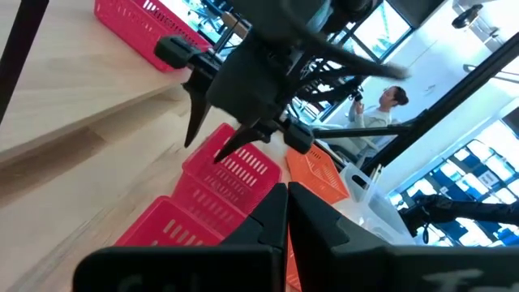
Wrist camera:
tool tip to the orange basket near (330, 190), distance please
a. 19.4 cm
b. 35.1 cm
b
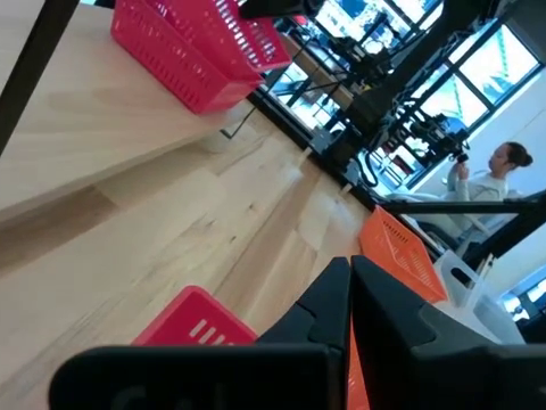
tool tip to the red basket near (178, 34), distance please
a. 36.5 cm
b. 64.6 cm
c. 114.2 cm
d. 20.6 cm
a
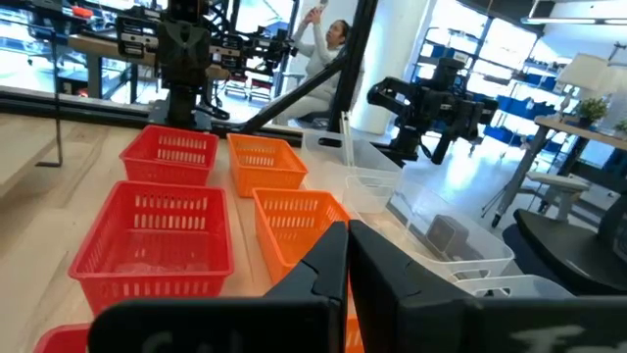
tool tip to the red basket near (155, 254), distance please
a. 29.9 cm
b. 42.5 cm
a
